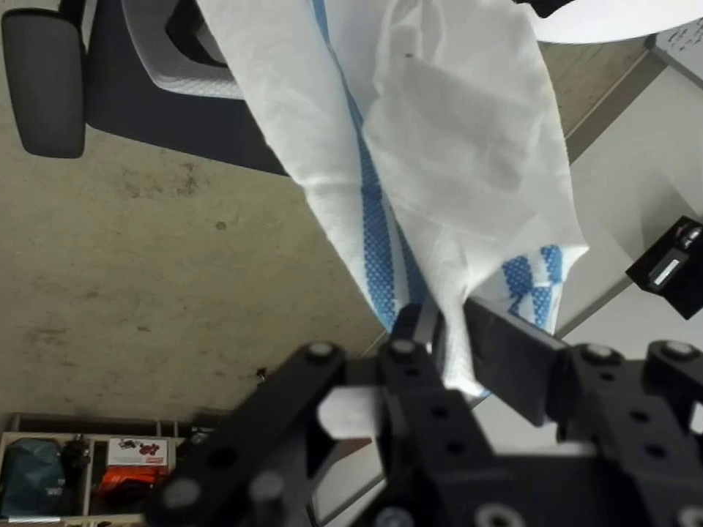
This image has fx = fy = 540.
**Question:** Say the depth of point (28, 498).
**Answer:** 2.27 m

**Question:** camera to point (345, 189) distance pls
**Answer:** 0.16 m

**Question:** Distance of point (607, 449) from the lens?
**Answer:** 0.09 m

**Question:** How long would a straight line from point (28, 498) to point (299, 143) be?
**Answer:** 2.70 m

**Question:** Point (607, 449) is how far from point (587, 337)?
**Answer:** 1.68 m

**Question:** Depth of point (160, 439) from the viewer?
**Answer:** 2.73 m

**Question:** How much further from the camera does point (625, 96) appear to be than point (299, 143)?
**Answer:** 1.54 m

